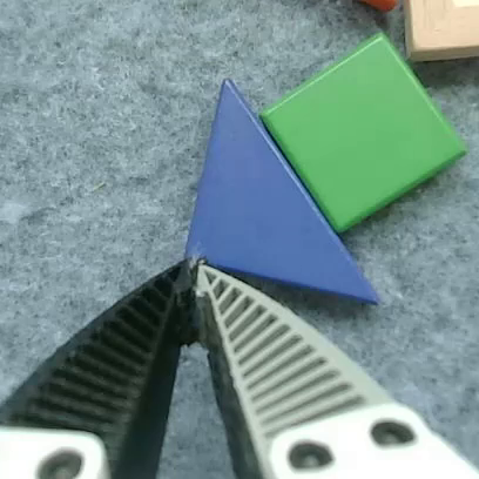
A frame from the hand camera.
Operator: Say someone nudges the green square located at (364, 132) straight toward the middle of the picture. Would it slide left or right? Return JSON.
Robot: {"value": "left"}
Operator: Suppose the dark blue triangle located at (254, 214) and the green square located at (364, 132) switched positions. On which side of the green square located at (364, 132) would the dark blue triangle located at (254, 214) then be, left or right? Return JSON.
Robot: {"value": "right"}
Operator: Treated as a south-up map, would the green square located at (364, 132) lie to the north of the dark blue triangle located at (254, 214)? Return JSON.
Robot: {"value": "no"}
